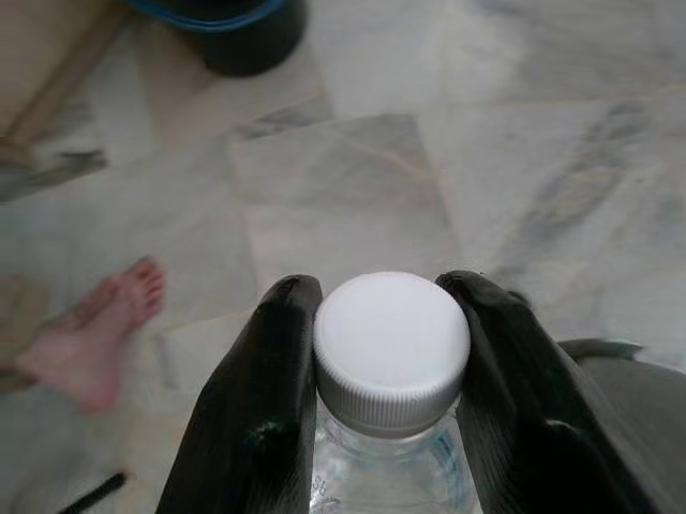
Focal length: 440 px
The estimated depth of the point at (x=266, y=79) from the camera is 82 centimetres.
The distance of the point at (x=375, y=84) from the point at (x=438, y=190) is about 24 centimetres.
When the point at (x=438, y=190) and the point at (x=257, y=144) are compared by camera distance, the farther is the point at (x=257, y=144).
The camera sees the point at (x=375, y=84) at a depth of 78 centimetres.
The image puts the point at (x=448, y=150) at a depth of 71 centimetres.
